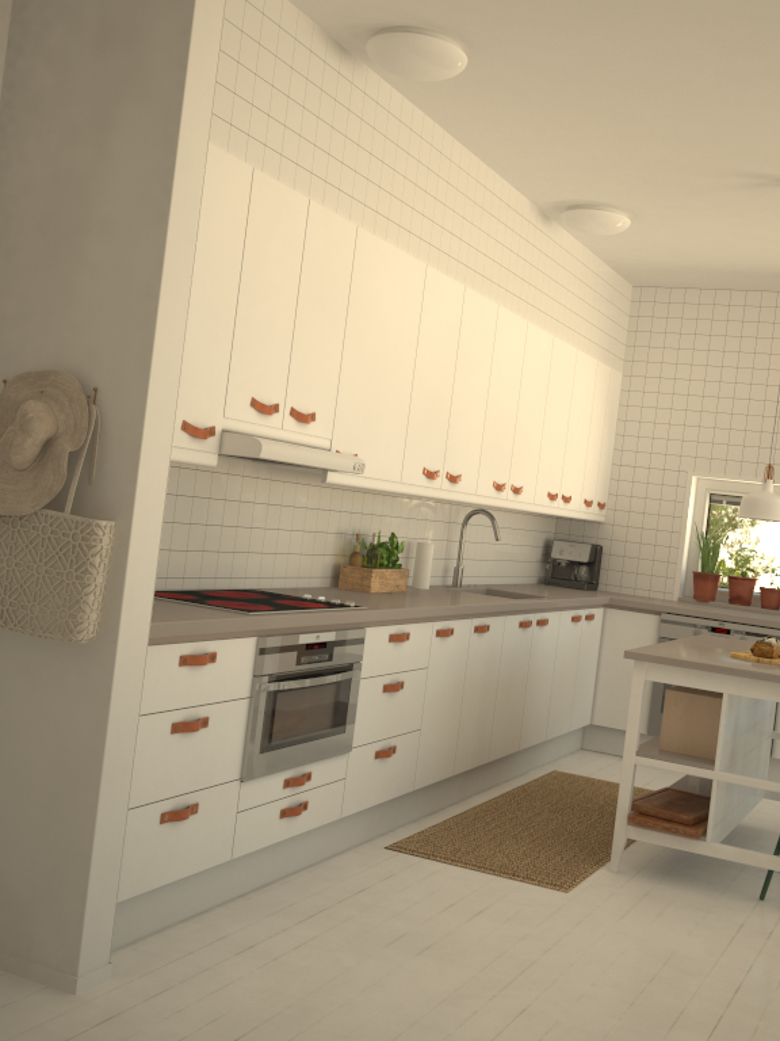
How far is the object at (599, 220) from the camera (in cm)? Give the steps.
Edge pixels: (560, 216), (630, 225)
Actual size ≈ 35.4 cm
Apparent size = sqrt((630 - 560)^2 + (225 - 216)^2) = 71 px
Focal length ≈ 1200 px
Depth = focal length * actual size / apparent size = 1200 * 35.4 / 71 = 598.3 cm
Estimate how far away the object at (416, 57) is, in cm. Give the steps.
Edge pixels: (367, 42), (466, 67)
Actual size ≈ 35.2 cm
Apparent size = sqrt((466 - 367)^2 + (67 - 42)^2) = 102 px
Depth = focal length * actual size / apparent size = 1200 * 35.2 / 102 = 414.1 cm
